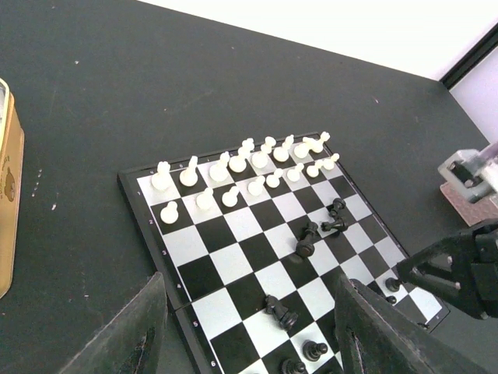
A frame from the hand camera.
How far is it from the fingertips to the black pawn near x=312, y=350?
7.6 in
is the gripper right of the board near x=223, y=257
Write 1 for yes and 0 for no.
1
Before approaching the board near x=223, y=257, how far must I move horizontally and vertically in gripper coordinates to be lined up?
1.1 in left; 4.2 in down
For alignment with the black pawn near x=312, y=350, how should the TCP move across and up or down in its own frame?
2.0 in right; 6.3 in down
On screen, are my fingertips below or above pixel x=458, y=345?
above
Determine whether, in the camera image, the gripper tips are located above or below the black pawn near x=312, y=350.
above
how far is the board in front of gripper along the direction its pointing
6.0 in
